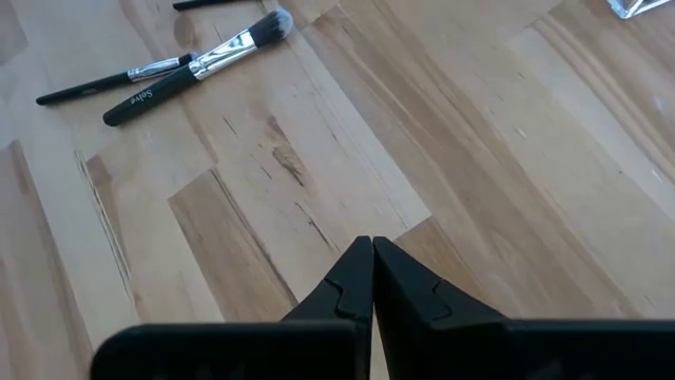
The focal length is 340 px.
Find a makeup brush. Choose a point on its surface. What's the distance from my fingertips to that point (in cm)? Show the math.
Where the fingertips would meet: pixel (377, 249), depth ≈ 10.9 cm
Makeup brush: pixel (270, 30), depth ≈ 21.5 cm
Ahead = object depth - fingertip depth = 21.5 - 10.9 = 10.6 cm
Right of the fingertips ≈ -5.7 cm
Down from the fingertips ≈ -12.0 cm
Total distance = sqrt(ahead^2 + right^2 + down^2) = sqrt(10.6^2 + (-5.7)^2 + (-12.0)^2) = 17.0 cm
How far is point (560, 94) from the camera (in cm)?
17.8
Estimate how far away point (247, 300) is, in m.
0.20
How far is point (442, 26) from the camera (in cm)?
20.0
